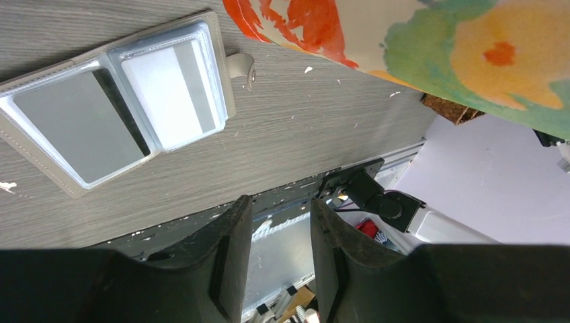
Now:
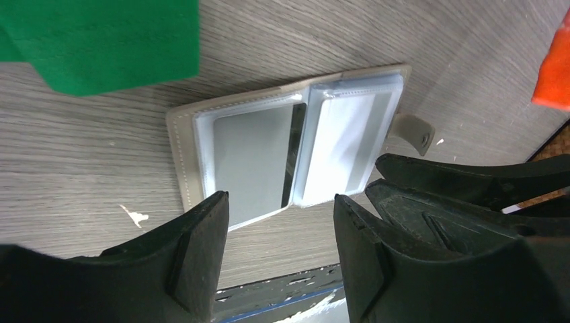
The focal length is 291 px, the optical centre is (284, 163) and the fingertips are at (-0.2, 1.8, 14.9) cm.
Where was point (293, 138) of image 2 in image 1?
[113, 98]
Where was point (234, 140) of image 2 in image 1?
[49, 113]
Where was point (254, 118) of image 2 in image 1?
[57, 90]
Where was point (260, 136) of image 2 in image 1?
[75, 104]
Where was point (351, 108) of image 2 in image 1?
[156, 63]
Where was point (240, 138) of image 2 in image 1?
[54, 109]
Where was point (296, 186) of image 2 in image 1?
[150, 136]
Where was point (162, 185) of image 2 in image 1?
[11, 157]
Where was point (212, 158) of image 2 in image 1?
[37, 131]
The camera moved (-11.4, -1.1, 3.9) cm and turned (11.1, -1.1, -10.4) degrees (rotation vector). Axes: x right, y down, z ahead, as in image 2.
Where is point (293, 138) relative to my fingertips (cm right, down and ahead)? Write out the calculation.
In image 1: (113, 98)
Lens distortion: small
Without the rotation = (113, 98) rotated by (-11.1, 1.1, 10.4) degrees = (135, 128)
Parallax in x = 135 - 293 = -158 px
Pixels from centre = 135 - 284 = -149 px
Depth = (focal length · move right - pixels from centre · move ahead) / parallax = (291 · (-11.4) - (-149) · 3.9) / (-158) = (-3317.4 - (-581.1)) / (-158) = -2736.3 / (-158) = 17.3 cm
Right of the camera = (x - centre x) · depth / focal length = (293 - 284) · 17.3 / 291 = 0.5 cm
Down from the camera = (y - centre y) · depth / focal length = (138 - 163) · 17.3 / 291 = -1.5 cm
Offset = (right, down, depth) - fingertips = (0.5, -1.5, 17.3) - (-0.2, 1.8, 14.9) = (0.7, -3.3, 2.4) cm
Would closing now pinch that exact spot? no
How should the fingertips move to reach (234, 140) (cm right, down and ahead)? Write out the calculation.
In image 1: (49, 113)
Lens distortion: small
Without the rotation = (49, 113) rotated by (-11.1, 1.1, 10.4) degrees = (72, 131)
Parallax in x = 72 - 234 = -162 px
Pixels from centre = 72 - 284 = -212 px
Depth = (focal length · move right - pixels from centre · move ahead) / parallax = (291 · (-11.4) - (-212) · 3.9) / (-162) = (-3317.4 - (-826.8)) / (-162) = -2490.6 / (-162) = 15.4 cm
Right of the camera = (x - centre x) · depth / focal length = (234 - 284) · 15.4 / 291 = -2.6 cm
Down from the camera = (y - centre y) · depth / focal length = (140 - 163) · 15.4 / 291 = -1.2 cm
Offset = (right, down, depth) - fingertips = (-2.6, -1.2, 15.4) - (-0.2, 1.8, 14.9) = (-2.4, -3.0, 0.5) cm
Would closing now pinch that exact spot? no
